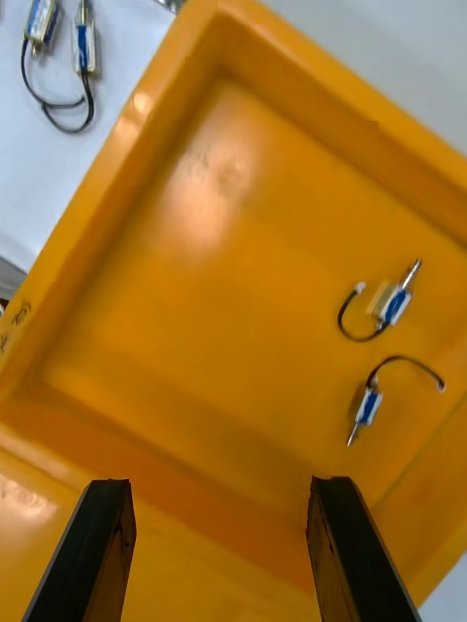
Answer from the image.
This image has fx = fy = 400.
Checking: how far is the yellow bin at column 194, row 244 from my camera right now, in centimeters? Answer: ~29.6 cm
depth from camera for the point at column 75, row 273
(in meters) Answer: ~0.263 m
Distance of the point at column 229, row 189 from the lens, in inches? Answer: ~11.4 in
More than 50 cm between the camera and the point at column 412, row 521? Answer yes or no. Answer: no
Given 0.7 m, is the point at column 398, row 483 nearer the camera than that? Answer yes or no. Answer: yes
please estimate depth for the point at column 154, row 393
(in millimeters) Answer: ~315 mm
